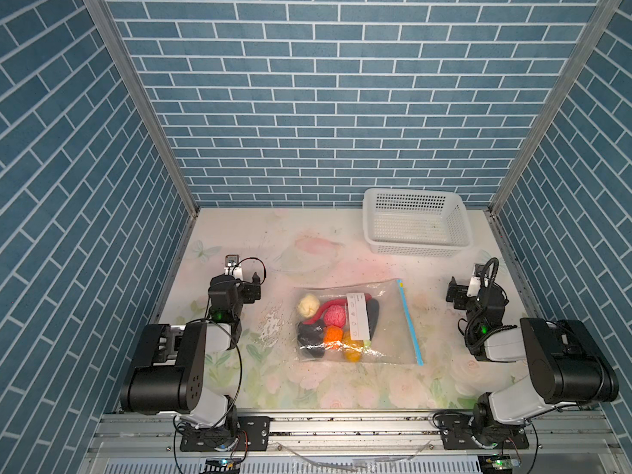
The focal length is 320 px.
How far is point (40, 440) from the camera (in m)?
0.613
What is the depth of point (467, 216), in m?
1.077
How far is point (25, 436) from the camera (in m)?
0.579
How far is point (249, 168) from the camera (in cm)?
112.6
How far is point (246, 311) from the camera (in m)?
0.954
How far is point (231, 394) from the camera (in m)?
0.813
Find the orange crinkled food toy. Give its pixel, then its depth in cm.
(333, 333), 86.2 cm
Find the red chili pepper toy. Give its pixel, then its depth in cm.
(320, 314), 89.3 cm
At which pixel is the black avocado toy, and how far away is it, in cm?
(310, 338), 83.0 cm
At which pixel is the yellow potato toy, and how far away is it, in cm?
(352, 348), 82.5 cm
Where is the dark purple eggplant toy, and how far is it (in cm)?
(373, 310), 93.8 cm
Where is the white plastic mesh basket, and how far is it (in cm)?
(407, 222), 118.9 cm
